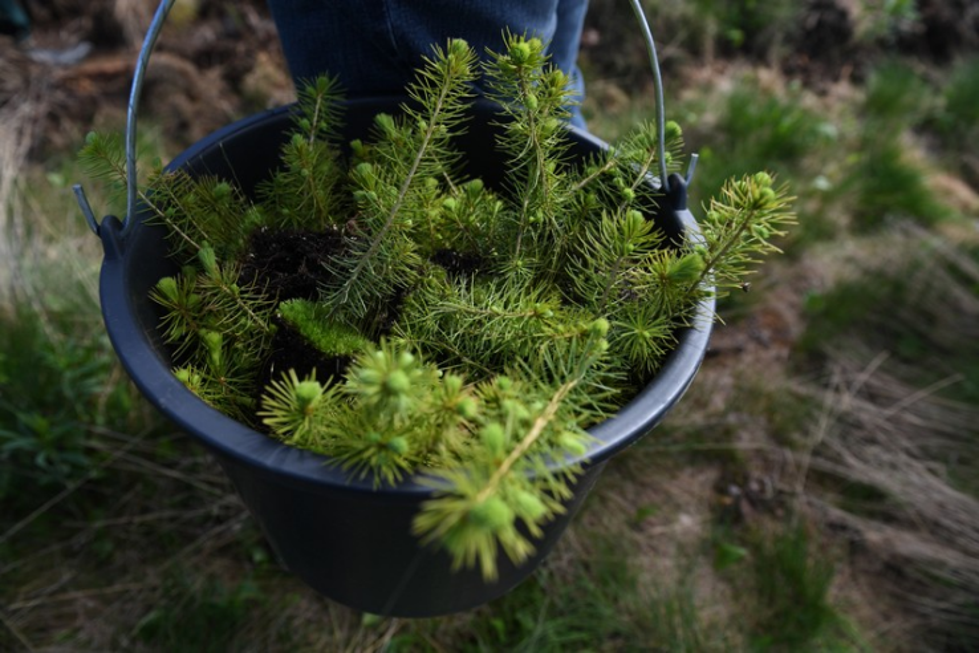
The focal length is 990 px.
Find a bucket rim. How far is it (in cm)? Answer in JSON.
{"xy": [312, 462], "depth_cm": 46.3}
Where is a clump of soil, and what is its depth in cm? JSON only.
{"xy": [291, 262], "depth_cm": 57.1}
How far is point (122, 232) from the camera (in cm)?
53.4
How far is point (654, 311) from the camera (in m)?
0.522
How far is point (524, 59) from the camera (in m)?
0.498
